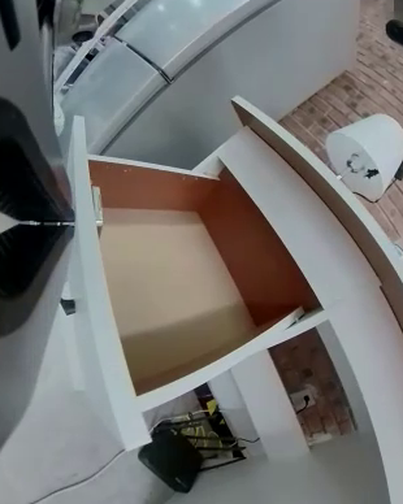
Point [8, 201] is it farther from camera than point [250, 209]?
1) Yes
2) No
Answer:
2
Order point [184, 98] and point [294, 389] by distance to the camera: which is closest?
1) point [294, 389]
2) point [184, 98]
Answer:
2
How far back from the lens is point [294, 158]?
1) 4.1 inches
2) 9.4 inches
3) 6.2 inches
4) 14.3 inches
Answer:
2
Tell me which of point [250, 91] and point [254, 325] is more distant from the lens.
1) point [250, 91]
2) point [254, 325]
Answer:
1
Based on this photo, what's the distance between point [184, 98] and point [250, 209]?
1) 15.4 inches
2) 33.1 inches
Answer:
1
